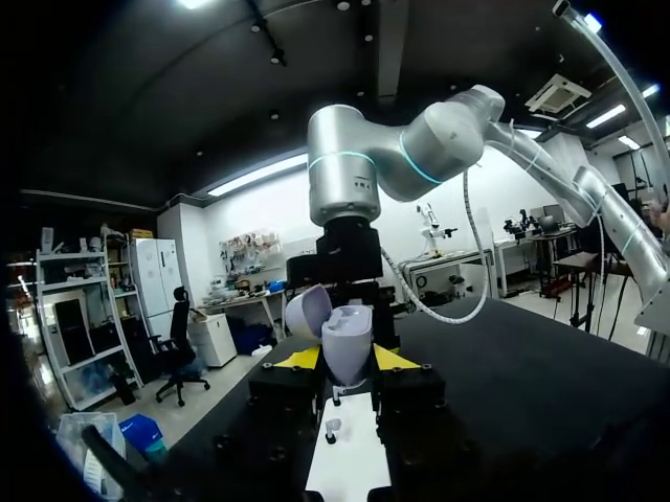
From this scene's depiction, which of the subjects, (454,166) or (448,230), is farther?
(448,230)

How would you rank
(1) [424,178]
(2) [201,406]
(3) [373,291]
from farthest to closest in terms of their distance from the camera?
(2) [201,406] > (1) [424,178] > (3) [373,291]

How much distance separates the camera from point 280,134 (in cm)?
280.7

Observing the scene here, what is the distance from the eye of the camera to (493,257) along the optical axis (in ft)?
7.099

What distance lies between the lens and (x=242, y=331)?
2.689 metres

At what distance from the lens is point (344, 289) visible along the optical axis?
0.813 feet

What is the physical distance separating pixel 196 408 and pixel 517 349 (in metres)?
2.198

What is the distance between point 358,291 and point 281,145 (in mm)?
3276

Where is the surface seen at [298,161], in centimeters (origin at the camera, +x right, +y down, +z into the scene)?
(-74.3, -146.3, 288.0)

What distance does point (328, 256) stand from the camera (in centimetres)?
23.9

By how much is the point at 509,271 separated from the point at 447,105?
356.1 cm

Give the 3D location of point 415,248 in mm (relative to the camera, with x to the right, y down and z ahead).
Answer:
(899, -208, 2991)

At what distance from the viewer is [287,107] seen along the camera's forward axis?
8.022 feet

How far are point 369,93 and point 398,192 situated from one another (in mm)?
3169

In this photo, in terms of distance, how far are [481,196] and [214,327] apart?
161.89 inches

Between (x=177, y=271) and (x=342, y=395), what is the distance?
3607 millimetres

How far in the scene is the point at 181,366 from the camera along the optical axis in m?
1.602

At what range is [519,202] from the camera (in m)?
2.737

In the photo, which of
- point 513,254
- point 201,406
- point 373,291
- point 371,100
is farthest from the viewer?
point 513,254

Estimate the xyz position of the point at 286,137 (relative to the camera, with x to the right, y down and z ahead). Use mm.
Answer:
(-954, -1870, 2804)

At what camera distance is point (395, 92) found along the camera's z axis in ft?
7.192

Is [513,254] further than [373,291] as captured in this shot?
Yes

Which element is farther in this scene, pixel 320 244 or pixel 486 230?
pixel 486 230
